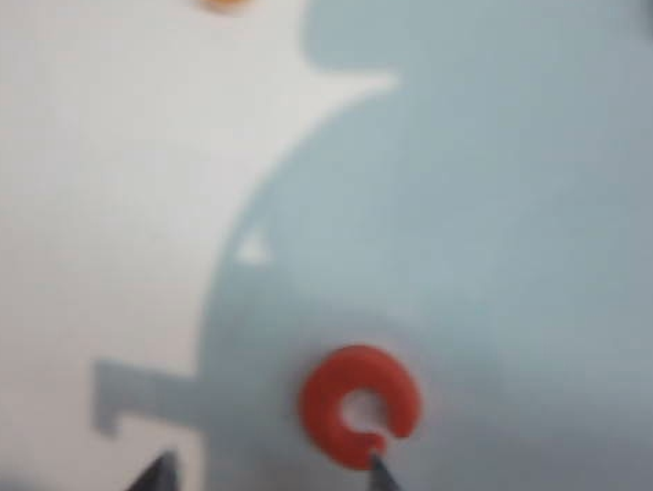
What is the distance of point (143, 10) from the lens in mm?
131

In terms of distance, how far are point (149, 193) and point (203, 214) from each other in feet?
0.046

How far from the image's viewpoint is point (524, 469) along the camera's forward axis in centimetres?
11.9

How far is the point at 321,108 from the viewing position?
12.1cm

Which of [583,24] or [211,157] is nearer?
[583,24]

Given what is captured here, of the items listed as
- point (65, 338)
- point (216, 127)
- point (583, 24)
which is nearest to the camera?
point (583, 24)

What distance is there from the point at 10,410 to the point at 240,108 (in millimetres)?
102

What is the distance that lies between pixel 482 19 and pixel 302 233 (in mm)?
52

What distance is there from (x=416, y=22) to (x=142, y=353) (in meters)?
0.094

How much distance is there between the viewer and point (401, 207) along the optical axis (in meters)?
0.119

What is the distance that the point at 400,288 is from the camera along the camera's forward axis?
121 millimetres

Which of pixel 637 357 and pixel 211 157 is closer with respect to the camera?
pixel 637 357

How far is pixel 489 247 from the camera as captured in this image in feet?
0.374

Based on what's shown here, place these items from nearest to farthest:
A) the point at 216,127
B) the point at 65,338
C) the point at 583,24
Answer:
the point at 583,24, the point at 216,127, the point at 65,338

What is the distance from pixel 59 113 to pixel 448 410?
107 millimetres

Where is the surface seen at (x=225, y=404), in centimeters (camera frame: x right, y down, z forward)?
(-2.2, 3.5, 14.0)

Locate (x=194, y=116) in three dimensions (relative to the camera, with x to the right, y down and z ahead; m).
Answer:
(-0.028, -0.027, 0.131)

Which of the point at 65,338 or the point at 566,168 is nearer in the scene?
the point at 566,168

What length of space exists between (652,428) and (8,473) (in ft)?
0.508

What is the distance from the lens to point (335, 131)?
0.121m

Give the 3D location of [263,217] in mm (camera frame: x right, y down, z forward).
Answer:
(-13, -6, 129)

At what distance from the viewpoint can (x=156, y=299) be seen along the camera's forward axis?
142mm

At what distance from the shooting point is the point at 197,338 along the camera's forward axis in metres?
0.140
